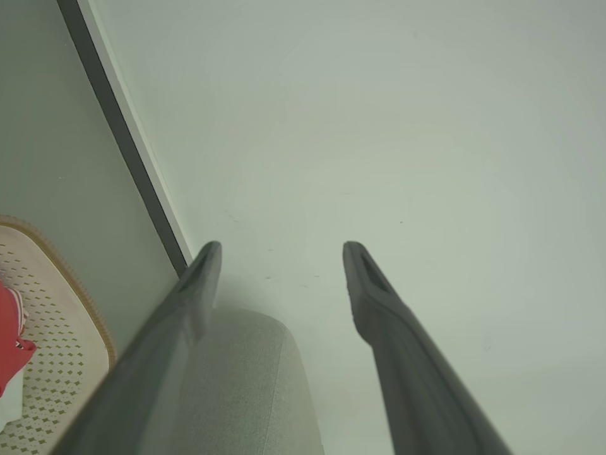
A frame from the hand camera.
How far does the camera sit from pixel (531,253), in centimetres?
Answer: Maybe 69.4 cm.
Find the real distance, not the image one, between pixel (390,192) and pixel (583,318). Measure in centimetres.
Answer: approx 62.2 cm
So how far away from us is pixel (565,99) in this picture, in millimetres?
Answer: It's about 538 mm away.
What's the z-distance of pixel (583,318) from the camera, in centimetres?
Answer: Depth: 77.3 cm.
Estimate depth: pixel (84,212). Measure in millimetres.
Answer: I'd say 544 mm.
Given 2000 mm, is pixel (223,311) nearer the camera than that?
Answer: Yes
